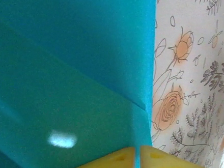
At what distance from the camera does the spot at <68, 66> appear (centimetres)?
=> Roughly 6 centimetres.
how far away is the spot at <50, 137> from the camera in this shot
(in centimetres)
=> Roughly 7 centimetres.
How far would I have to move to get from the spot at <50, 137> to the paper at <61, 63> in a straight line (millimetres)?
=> Roughly 24 millimetres.
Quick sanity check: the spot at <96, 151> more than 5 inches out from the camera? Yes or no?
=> No.
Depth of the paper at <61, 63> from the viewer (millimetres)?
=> Roughly 61 millimetres.
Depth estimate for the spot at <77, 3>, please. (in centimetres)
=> Roughly 6 centimetres.
